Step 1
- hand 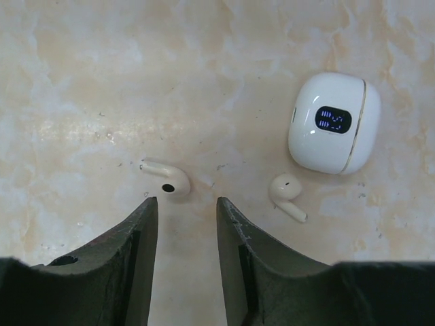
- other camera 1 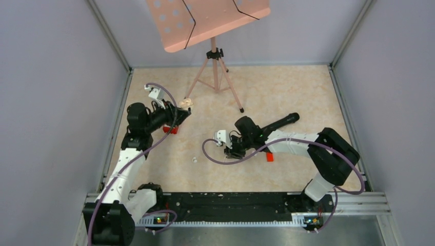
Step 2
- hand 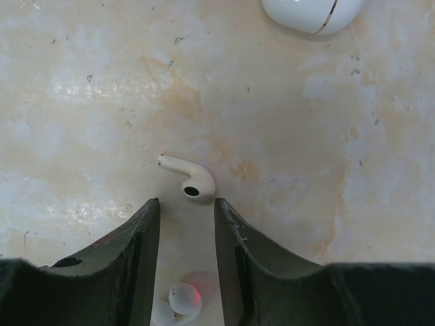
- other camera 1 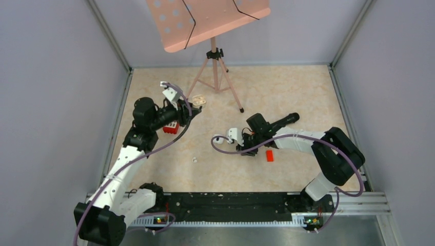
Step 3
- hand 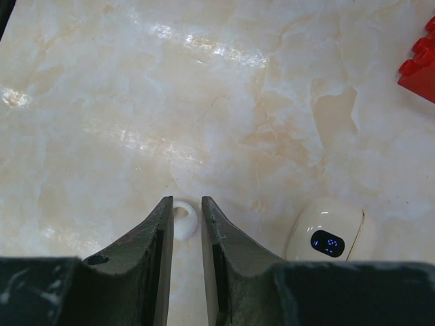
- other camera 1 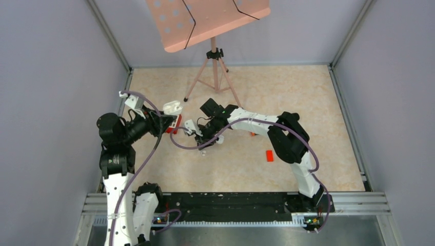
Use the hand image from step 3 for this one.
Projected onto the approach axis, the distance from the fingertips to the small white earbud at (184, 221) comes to 1.8 centimetres.
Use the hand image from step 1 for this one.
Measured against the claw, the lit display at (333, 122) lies right.
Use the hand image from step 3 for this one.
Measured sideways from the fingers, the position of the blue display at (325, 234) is 7.9 centimetres to the right.
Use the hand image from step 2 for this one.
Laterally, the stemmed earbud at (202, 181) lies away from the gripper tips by 0.8 centimetres to the right.
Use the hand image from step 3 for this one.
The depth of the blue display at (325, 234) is 16.8 centimetres.
